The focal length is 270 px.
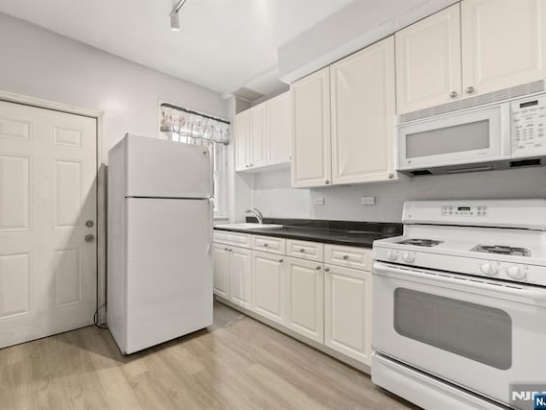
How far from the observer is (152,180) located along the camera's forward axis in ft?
6.79

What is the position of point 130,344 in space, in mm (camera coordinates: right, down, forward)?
(-1059, 1033, 1958)

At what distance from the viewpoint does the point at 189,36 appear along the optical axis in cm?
248

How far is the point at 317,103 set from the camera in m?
2.47

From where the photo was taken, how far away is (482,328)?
133 centimetres

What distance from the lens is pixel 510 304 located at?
124 centimetres

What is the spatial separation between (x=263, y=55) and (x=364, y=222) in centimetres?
202

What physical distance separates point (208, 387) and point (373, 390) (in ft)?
3.39

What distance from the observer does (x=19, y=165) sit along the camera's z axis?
2156 mm

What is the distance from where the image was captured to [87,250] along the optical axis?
8.27 feet

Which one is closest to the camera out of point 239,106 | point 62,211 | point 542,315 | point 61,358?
point 542,315

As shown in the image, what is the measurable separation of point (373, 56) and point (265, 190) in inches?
80.9

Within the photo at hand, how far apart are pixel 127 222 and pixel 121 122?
54.9 inches

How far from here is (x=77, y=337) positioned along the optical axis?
2.28m

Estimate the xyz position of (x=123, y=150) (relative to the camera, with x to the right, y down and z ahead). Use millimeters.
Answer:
(-1156, -422, 2026)

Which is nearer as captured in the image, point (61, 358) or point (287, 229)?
point (61, 358)

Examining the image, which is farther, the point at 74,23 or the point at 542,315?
the point at 74,23

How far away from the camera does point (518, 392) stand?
4.02 feet

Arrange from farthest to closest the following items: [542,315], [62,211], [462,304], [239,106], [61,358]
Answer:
1. [239,106]
2. [62,211]
3. [61,358]
4. [462,304]
5. [542,315]

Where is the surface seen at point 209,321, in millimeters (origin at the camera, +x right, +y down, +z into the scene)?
(-582, 1057, 2430)

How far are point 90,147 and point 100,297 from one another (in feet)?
4.80

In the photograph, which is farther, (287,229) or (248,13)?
(287,229)

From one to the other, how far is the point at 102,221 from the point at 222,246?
48.9 inches
